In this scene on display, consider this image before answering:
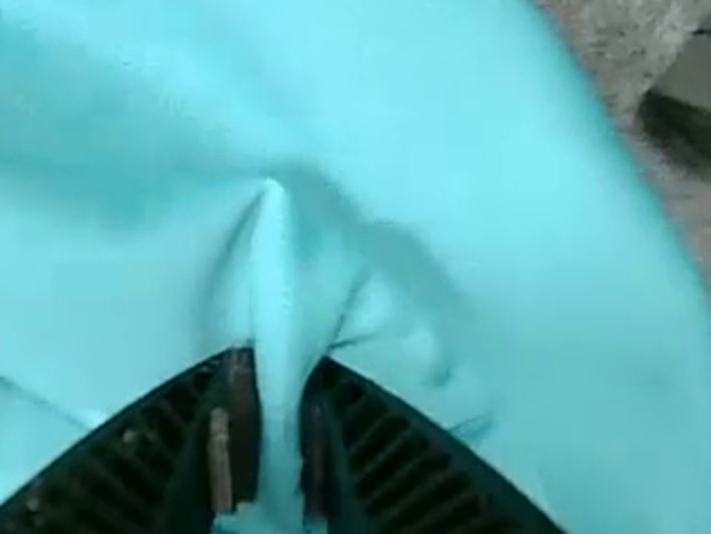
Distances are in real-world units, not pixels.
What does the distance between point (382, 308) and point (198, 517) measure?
4.1 centimetres

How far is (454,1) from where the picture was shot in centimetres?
13.1

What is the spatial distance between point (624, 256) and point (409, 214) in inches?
1.13

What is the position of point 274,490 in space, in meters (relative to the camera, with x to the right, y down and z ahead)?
(-0.010, 0.029, 0.133)

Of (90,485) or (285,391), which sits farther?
(285,391)

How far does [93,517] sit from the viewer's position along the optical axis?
0.328 ft

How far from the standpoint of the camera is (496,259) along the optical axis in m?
0.138

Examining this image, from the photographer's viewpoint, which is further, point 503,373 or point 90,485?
point 503,373

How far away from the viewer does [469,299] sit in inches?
5.49

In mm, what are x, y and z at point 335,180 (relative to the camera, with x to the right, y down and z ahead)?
(-3, -12, 137)

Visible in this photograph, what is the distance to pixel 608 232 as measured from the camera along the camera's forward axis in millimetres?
136

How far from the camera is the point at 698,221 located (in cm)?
16.0

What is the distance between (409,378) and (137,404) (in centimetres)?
4.0

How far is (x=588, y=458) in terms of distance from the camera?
5.55 inches

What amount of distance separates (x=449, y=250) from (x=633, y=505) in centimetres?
4.2

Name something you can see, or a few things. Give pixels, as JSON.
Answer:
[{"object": "turquoise shirt", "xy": [70, 113]}]

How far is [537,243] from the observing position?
13.7cm
